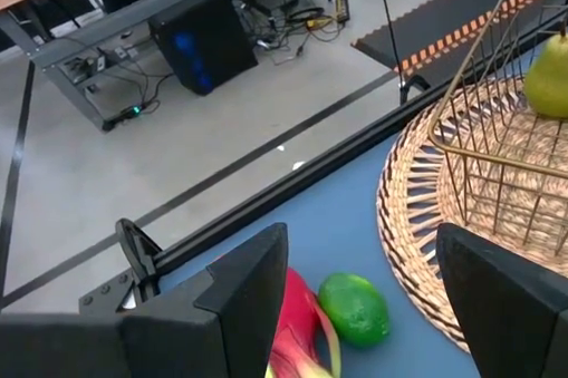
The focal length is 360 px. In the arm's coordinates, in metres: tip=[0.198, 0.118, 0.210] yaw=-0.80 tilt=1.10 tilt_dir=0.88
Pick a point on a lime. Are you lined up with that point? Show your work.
Lime: at (354, 309)
Spot straight below the gripper: below the picture
Error right in the picture ~ -0.030 m
Error up in the picture ~ 0.060 m
Picture right, in the arm's axes = (cos(yaw), sin(yaw)) = (cos(-0.80), sin(-0.80)) = (0.697, -0.717)
Picture up, in the arm's axes = (-sin(yaw), cos(yaw)) = (0.717, 0.697)
Move = error right * picture right + error up * picture up = -0.030 * (0.697, -0.717) + 0.060 * (0.717, 0.697) = (0.022, 0.063) m
New position = tip + move = (0.198, 0.118) + (0.022, 0.063) = (0.220, 0.181) m
Distance to move = sqrt(0.022**2 + 0.063**2) = 0.067 m
Lined up (within 0.02 m)? 0.067 >= 0.02, so no
